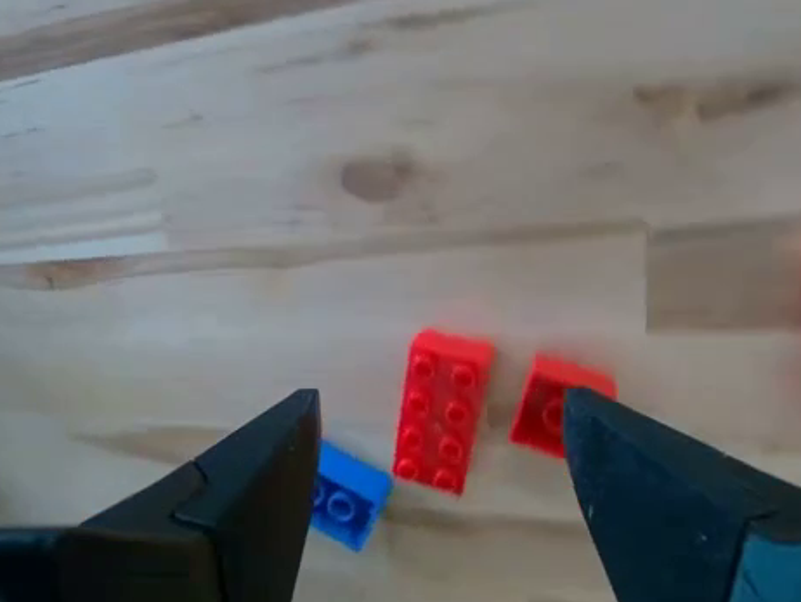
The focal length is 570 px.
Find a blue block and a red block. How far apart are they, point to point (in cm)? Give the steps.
Blue block: at (351, 483), depth ≈ 25.7 cm
Red block: at (449, 358), depth ≈ 22.2 cm
Gap in the image plane ≈ 7.3 cm
Depth gap = 25.7 - 22.2 = 3.5 cm
Straight-line distance = √(gap in the image plane² + depth gap²) = √(7.3² + 3.5²) = 8.1 cm
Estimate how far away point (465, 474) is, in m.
0.23
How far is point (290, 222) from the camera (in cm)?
24.7
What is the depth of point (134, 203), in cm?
26.9
